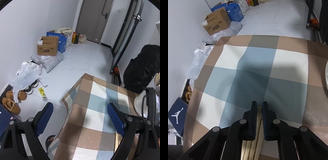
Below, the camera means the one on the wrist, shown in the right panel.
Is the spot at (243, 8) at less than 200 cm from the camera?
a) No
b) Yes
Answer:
b
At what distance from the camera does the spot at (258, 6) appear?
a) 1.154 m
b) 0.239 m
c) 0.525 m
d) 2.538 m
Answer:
a
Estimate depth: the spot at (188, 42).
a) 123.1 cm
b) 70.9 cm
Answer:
b
